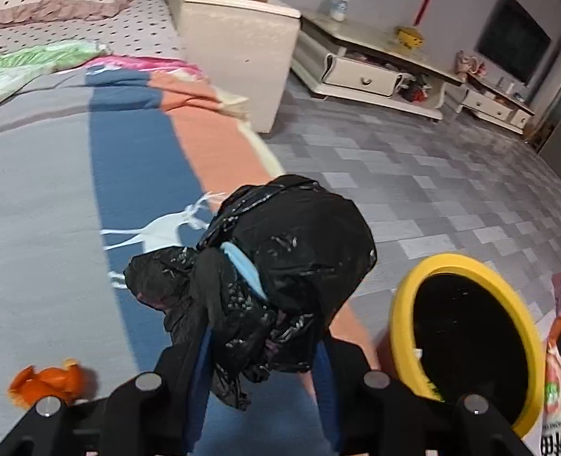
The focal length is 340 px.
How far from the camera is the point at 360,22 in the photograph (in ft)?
7.70

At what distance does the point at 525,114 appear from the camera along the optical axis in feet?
11.84

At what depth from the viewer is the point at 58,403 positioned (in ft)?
0.20

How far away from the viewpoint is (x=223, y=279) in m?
0.10

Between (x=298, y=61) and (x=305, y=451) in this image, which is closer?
(x=305, y=451)

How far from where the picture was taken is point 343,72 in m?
1.90

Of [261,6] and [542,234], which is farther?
[542,234]

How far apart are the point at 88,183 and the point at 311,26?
6.859 feet

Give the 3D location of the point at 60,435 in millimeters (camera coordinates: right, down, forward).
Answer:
(-49, 47, 53)

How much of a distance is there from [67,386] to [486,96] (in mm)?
4150

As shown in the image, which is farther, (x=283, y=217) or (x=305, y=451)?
(x=305, y=451)

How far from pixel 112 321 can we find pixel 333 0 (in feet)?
8.72

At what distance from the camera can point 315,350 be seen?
0.333 ft

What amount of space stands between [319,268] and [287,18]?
1281mm

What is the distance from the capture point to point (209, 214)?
38.5 cm

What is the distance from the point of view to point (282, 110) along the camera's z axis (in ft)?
5.81

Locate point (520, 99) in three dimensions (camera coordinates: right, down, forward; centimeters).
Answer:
(345.9, -184.6, 367.2)
